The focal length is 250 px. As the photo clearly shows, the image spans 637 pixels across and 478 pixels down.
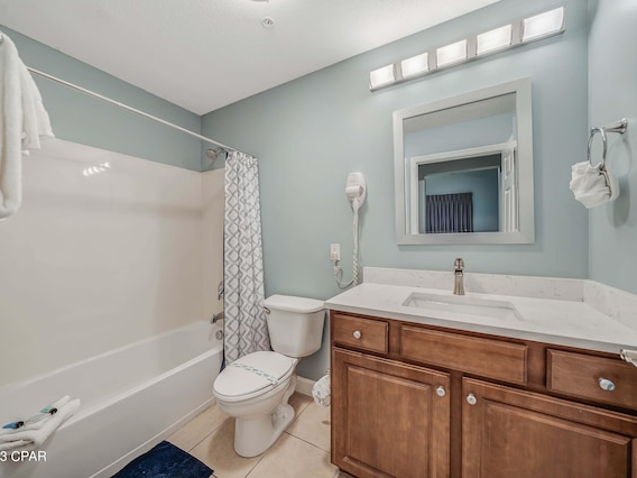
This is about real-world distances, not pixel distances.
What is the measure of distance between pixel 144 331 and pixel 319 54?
8.13 ft

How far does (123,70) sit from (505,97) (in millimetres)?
2493

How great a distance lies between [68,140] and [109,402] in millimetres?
1634

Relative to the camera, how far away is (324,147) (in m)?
1.80

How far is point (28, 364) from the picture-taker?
154cm

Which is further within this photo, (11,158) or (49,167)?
(49,167)

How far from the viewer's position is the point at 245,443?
1412 millimetres

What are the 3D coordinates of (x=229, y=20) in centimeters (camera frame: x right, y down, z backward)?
(-50, -123, -142)

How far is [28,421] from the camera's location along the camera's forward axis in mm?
1168

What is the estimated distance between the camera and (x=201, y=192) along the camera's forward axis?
2.51m

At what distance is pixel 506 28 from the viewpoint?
4.03 ft

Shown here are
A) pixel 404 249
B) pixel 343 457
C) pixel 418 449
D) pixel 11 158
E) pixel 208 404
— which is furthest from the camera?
pixel 208 404

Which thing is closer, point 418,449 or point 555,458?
point 555,458

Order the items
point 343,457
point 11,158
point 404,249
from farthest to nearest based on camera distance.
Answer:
1. point 404,249
2. point 343,457
3. point 11,158

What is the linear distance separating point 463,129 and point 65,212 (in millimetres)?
2534

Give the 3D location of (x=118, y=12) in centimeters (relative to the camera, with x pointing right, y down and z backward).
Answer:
(-108, -122, -137)

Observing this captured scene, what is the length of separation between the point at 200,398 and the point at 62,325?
1012mm

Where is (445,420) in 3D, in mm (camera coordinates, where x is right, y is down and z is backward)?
(499, 706, -952)

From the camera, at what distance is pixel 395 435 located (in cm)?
105

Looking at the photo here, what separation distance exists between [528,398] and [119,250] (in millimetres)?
2530

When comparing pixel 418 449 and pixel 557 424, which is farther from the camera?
pixel 418 449

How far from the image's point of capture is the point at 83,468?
1228 mm

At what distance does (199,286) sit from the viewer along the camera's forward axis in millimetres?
2466
